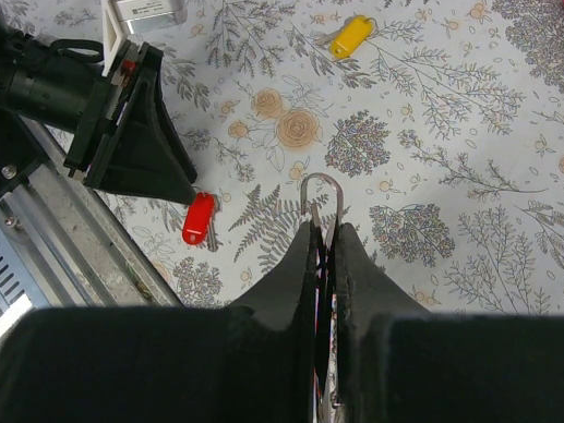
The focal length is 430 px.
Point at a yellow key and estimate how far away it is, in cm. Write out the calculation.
Location: (360, 27)
Endpoints: (333, 55), (369, 18)
Size in pixels = √((369 - 333)² + (55 - 18)²) = 52 px
Actual size ≈ 4.9 cm
Distance from the camera = focal length × actual size / size in pixels = 430 × 4.9 / 52 = 40.5 cm
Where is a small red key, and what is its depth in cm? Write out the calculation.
Location: (198, 224)
Endpoints: (190, 244), (207, 193)
Size in pixels = √((207 - 190)² + (244 - 193)²) = 54 px
Actual size ≈ 4.8 cm
Distance from the camera = focal length × actual size / size in pixels = 430 × 4.8 / 54 = 38.2 cm
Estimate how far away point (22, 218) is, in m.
0.419
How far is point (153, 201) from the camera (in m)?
0.401
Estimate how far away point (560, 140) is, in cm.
35.7
